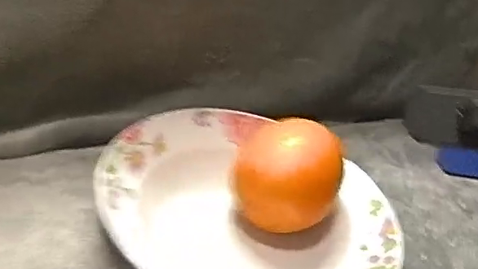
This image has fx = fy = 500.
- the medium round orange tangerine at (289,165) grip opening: 62 millimeters.
